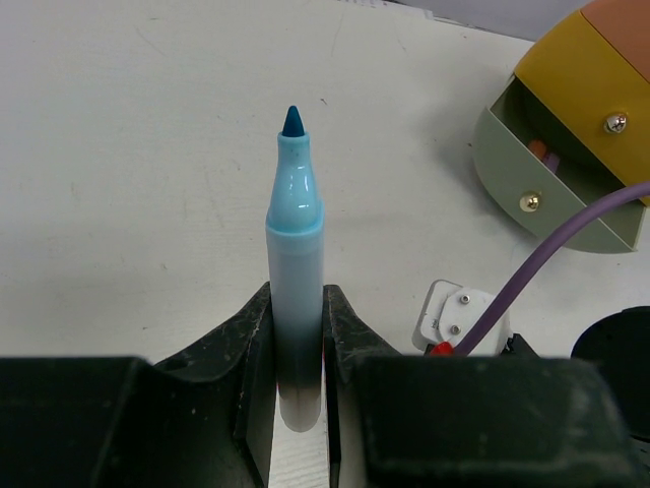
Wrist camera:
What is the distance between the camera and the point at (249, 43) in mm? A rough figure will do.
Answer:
447 mm
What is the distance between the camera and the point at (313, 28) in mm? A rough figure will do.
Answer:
492 mm
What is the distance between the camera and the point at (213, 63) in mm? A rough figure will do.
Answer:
420 mm
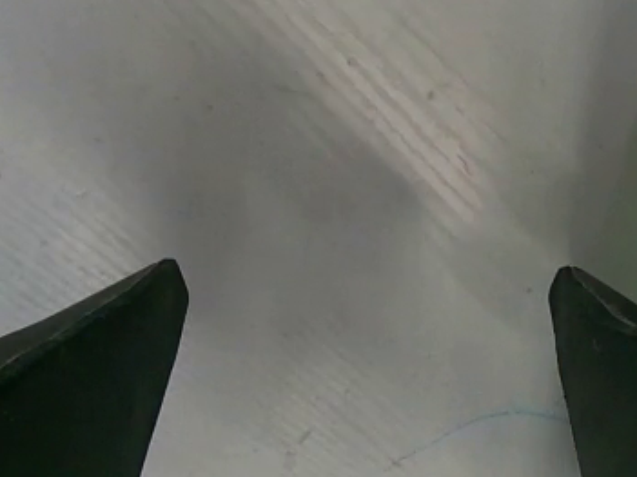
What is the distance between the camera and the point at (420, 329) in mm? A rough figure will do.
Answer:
215 mm
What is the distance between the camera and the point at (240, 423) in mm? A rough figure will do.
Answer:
216 mm
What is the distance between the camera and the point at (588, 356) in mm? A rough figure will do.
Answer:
121 mm
